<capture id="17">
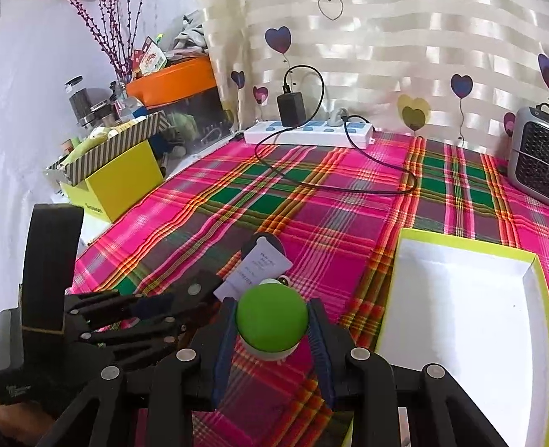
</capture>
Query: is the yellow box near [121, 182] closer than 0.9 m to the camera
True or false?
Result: true
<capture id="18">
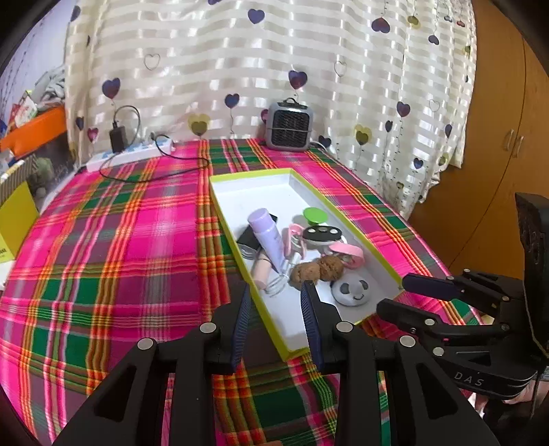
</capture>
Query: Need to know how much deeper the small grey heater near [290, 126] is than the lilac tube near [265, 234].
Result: 0.287 m
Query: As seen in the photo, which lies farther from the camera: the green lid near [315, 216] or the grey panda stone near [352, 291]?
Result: the green lid
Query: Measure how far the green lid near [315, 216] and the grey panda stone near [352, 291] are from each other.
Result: 0.108 m
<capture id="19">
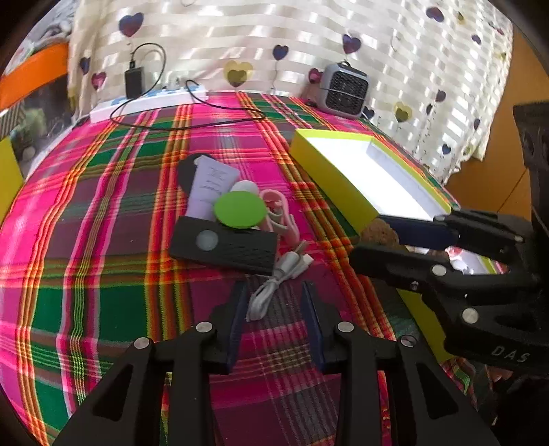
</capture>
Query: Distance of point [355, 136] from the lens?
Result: 0.270 m
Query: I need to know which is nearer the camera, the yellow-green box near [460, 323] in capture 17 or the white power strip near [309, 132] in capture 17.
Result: the yellow-green box
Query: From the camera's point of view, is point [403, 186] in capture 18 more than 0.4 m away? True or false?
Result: true
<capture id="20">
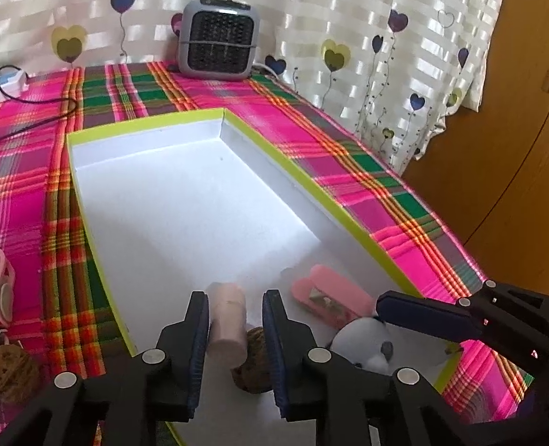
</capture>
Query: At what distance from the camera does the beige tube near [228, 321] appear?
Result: 0.111 m
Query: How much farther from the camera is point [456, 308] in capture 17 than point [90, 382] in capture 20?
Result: 0.100 m
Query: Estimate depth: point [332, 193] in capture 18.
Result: 0.388 m
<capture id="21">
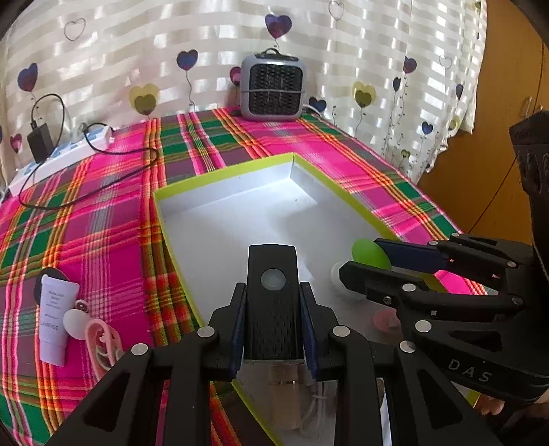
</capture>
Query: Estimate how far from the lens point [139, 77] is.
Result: 0.299 m
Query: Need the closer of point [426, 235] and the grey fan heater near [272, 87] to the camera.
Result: point [426, 235]
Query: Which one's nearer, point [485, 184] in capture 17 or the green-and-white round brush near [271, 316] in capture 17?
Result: the green-and-white round brush near [271, 316] in capture 17
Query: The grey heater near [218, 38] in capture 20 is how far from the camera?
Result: 0.368 m
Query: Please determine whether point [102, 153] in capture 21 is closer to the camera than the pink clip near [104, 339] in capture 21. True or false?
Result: false
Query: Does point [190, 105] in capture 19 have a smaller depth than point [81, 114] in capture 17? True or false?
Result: true
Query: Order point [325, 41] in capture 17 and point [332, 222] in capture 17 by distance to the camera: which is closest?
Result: point [332, 222] in capture 17
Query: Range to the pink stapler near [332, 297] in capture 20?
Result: 0.153 m
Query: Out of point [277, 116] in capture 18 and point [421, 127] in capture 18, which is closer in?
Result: point [277, 116] in capture 18
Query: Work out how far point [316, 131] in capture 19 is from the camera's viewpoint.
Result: 0.238 m
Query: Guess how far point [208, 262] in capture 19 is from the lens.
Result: 0.116 m
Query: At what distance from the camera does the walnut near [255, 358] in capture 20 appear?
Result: 0.118 m
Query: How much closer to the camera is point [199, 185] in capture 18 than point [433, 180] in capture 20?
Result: 0.538 m
